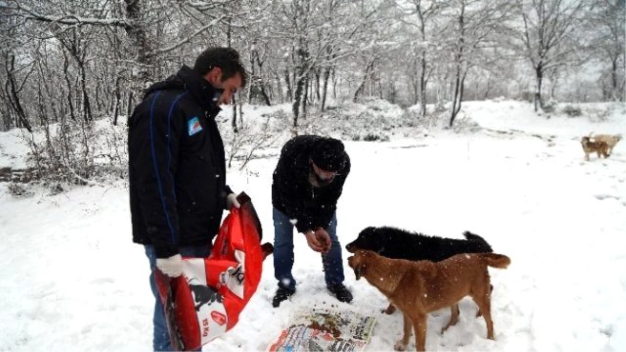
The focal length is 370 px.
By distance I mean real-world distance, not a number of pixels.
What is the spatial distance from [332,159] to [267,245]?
0.81 m

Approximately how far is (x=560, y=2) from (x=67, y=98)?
35052mm

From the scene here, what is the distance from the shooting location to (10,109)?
123 ft

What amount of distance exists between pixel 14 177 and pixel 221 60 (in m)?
10.5

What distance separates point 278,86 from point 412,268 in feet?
115

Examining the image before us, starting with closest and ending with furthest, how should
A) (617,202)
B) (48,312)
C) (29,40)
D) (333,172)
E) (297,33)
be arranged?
(333,172), (48,312), (617,202), (29,40), (297,33)

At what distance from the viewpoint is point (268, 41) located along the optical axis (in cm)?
1697

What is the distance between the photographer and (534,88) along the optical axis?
25.4m

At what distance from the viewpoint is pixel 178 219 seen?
2.12 metres

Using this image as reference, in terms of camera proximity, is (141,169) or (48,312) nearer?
(141,169)

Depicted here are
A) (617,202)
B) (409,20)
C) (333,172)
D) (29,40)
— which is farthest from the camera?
(409,20)

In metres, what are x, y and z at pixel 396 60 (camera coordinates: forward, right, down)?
(26.41, 5.90, -8.13)

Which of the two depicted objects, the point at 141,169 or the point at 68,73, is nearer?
the point at 141,169

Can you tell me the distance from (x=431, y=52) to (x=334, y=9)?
20.9 feet

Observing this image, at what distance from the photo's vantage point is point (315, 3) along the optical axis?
17516mm

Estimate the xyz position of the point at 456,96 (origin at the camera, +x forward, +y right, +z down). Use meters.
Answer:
(20.47, 7.86, -4.36)

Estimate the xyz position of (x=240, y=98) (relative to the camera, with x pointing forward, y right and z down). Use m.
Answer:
(21.50, -4.18, -4.43)

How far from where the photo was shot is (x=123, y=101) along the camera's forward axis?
3178 cm

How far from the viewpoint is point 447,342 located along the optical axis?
132 inches

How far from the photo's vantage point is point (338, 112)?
24375 mm

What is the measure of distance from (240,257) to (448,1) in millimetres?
22058

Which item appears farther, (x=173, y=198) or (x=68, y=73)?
(x=68, y=73)

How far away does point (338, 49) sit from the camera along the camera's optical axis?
1880 cm
